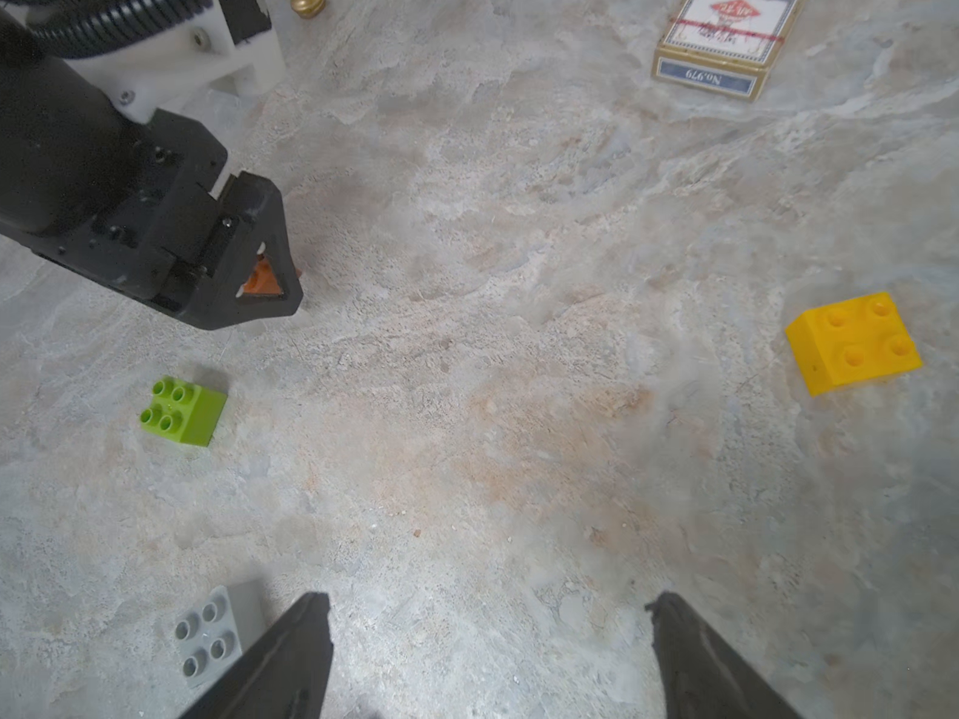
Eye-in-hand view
What's the spacing between the jaw tips and the yellow square plastic brick at (850, 338)? Measure in centimetres. Spell it out. -> Eighteen centimetres
side-to-side offset of the green brick at (183, 412) from fingertips
Measure in centimetres. Spell it out. -> Left by eighteen centimetres
Does the TCP fall short of the green brick at (183, 412) after 20 centimetres along its heading? Return a boolean. -> False
